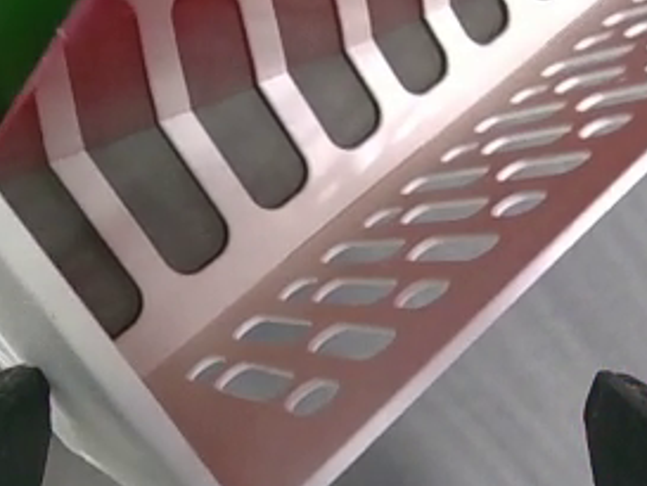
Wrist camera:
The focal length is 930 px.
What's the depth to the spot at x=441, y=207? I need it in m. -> Approximately 0.193 metres.
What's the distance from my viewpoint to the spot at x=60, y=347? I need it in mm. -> Approximately 119 millimetres.
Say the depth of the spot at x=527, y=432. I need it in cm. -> Approximately 24.3 centimetres.
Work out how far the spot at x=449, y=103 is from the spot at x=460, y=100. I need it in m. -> Approximately 0.004 metres.
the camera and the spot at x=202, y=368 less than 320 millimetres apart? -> Yes.
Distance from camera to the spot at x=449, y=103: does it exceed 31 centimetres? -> No.
